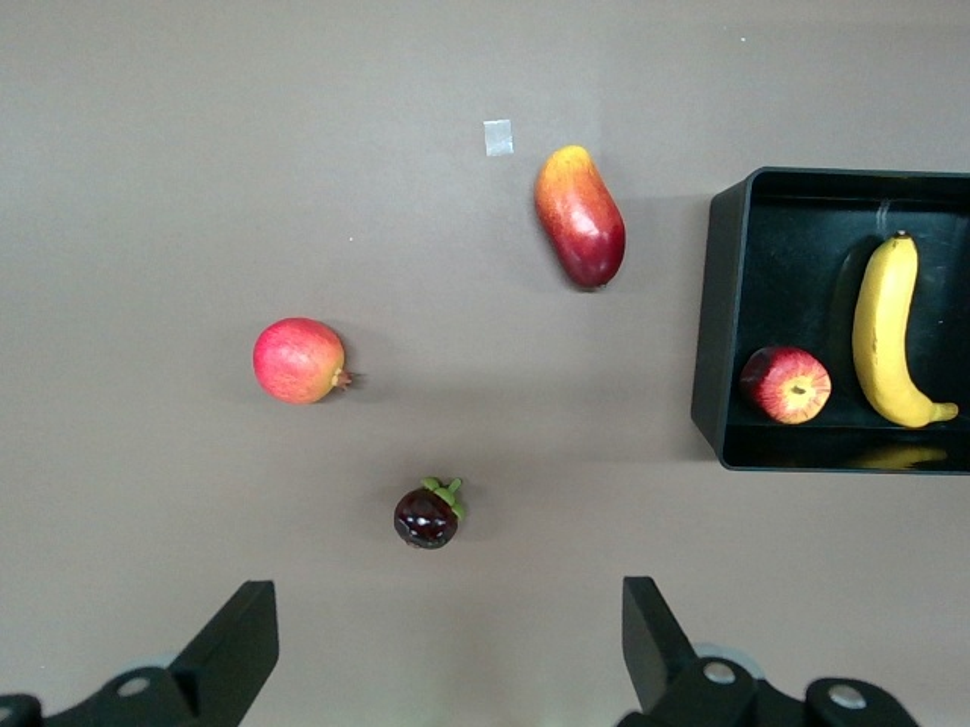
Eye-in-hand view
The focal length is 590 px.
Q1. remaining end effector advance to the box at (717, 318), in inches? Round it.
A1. Approximately 14 in.

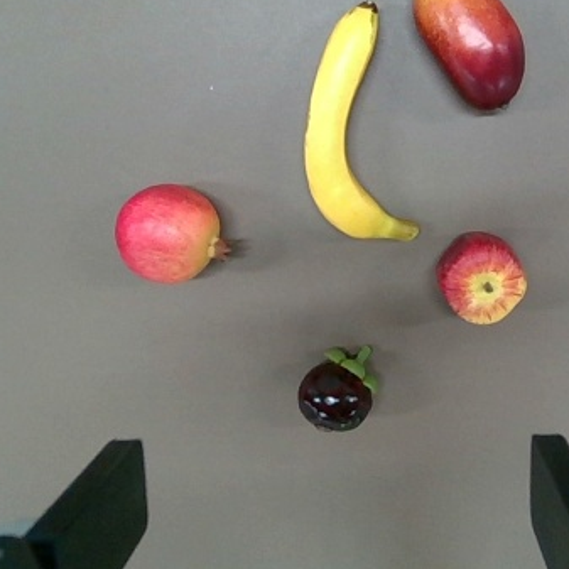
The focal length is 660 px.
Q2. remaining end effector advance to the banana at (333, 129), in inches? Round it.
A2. Approximately 14 in.

